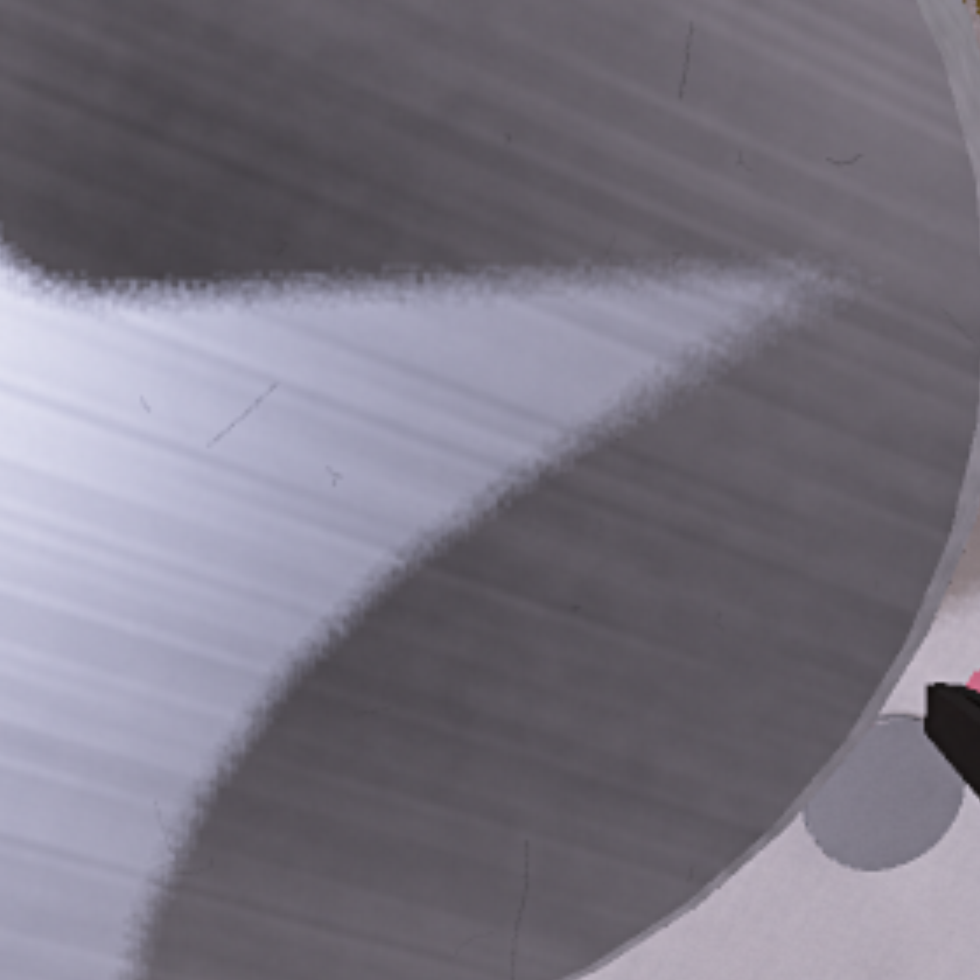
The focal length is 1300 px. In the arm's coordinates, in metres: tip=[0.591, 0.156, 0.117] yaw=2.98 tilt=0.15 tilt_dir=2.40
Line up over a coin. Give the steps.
Coin: pixel (887, 799)
Spot straight below the gripper: (412, 564)
Error right in the picture: about 0.072 m
Error up in the picture: about -0.042 m
Picture right, in the arm's axes = (cos(yaw), sin(yaw)) = (cos(2.98), sin(2.98)) = (-0.987, 0.161)
Picture up, in the arm's axes = (-sin(yaw), cos(yaw)) = (-0.161, -0.987)
Move = error right * picture right + error up * picture up = 0.072 * (-0.987, 0.161) + (-0.042) * (-0.161, -0.987) = (-0.064, 0.053) m
Goal = tip + move = (0.591, 0.156) + (-0.064, 0.053) = (0.527, 0.209) m
Length of the move = sqrt((-0.064)^2 + 0.053^2) = 0.083 m
Already lined up (within 0.02 m)? 0.083 >= 0.02, so no
